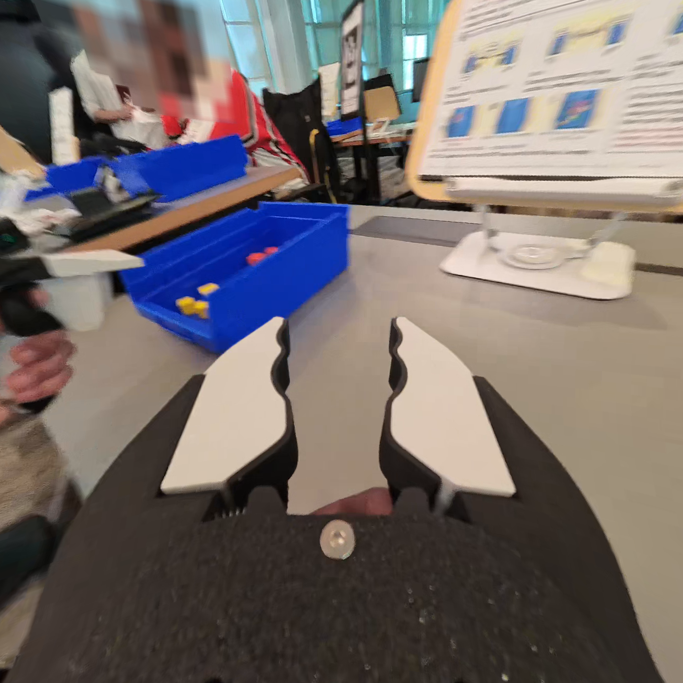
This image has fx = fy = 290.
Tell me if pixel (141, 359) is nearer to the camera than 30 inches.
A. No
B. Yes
B
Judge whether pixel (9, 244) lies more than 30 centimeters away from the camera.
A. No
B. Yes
B
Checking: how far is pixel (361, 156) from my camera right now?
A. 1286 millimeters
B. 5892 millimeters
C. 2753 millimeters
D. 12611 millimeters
C
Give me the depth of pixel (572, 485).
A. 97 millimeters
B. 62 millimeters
B
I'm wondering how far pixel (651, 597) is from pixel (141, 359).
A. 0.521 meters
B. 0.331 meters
A
